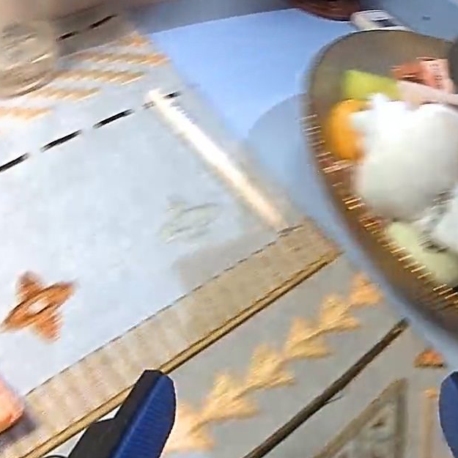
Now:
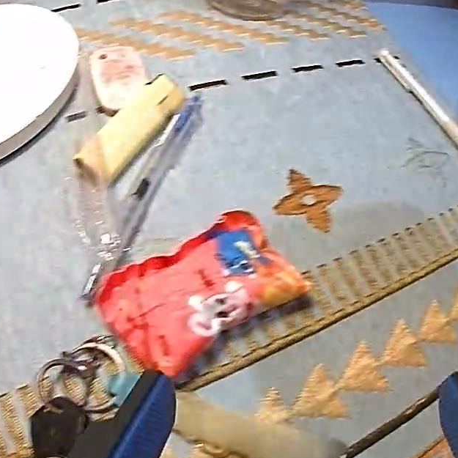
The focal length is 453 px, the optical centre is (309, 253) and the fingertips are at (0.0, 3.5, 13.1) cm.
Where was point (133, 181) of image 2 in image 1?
out of view
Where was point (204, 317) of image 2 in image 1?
out of view
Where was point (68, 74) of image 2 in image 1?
out of view
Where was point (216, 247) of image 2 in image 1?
out of view
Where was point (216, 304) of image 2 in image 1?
out of view
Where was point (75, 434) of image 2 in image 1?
out of view
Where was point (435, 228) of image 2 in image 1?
[189, 308]
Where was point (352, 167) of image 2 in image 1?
[94, 252]
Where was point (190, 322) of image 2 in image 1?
out of view
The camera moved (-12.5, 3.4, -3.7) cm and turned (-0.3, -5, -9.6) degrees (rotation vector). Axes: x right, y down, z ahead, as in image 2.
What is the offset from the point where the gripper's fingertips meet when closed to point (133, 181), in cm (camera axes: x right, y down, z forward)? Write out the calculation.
Same point in image 1: out of view, so can't triangulate
Depth by eye ≈ 22.4 cm
Right of the camera ≈ -9.3 cm
Down from the camera ≈ -3.8 cm
From the fingertips = (right, down, depth) - fingertips = (-9.3, -3.8, 22.4) - (0.0, 3.5, 13.1) = (-9.3, -7.3, 9.3) cm
Between the fingers? no
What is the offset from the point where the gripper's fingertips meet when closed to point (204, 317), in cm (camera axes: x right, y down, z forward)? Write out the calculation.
Same point in image 1: out of view, so can't triangulate
Depth by eye ≈ 18.2 cm
Right of the camera ≈ -4.4 cm
Down from the camera ≈ 2.6 cm
From the fingertips = (right, down, depth) - fingertips = (-4.4, 2.6, 18.2) - (0.0, 3.5, 13.1) = (-4.4, -0.9, 5.1) cm
Between the fingers? no
